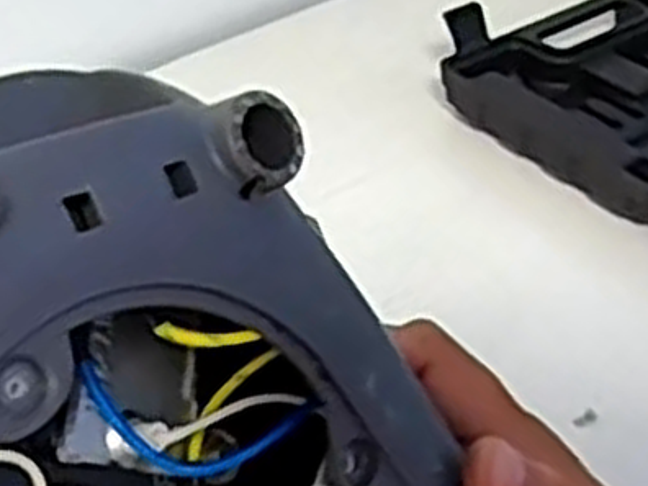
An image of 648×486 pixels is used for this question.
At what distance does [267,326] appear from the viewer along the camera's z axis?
23.2 centimetres

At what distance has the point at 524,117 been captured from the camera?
2.040 feet

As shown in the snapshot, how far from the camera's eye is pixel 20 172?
7.93 inches

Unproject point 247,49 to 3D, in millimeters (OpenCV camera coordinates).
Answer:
(-45, -116, 710)

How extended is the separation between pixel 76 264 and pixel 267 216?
0.047 m

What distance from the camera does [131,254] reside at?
0.693 ft

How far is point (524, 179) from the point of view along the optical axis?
635 mm

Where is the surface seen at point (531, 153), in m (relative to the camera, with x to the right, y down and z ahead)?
(0.112, -0.048, 0.627)

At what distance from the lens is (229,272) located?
8.90 inches

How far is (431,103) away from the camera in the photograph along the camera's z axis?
27.03 inches

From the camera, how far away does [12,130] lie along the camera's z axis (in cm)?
22.2

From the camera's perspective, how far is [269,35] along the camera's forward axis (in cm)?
72.4

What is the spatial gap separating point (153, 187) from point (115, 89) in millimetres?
34

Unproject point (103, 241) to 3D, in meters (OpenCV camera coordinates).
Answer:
(-0.038, 0.000, 0.208)

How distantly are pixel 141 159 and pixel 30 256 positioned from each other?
0.030 m

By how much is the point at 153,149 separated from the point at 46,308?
0.123 feet
